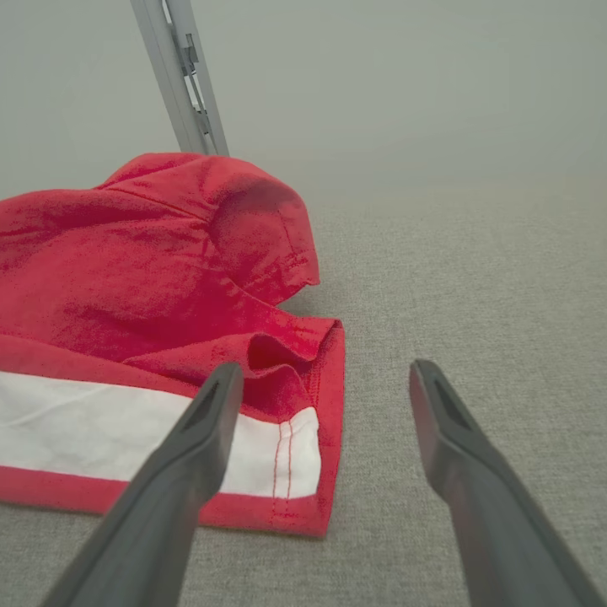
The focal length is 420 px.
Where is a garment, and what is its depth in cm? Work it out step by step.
Pixel: (2, 346)
Endpoints: (47, 506), (78, 189)
Span in pixels = √((78 − 47)² + (506 − 189)²) = 319 px
Physical span ≈ 13.2 cm
Distance = focal length × physical span / span in pixels = 420 × 13.2 / 319 = 17.4 cm
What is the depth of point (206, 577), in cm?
13.6
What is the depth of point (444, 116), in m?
0.59
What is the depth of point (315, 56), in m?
0.56
